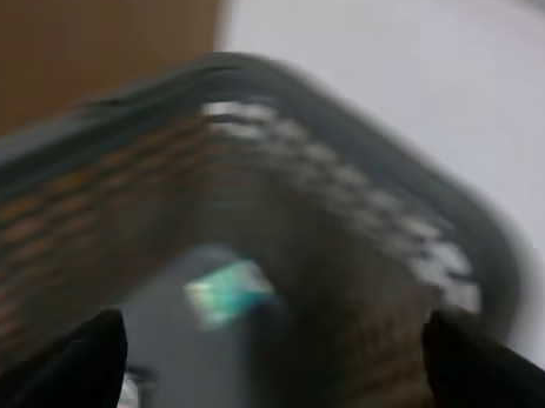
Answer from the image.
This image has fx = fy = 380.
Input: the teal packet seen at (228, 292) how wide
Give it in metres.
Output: 0.062 m wide.
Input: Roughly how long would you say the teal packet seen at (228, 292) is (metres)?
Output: 0.093 m or so.
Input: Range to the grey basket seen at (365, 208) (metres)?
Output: I'd say 0.344 m.
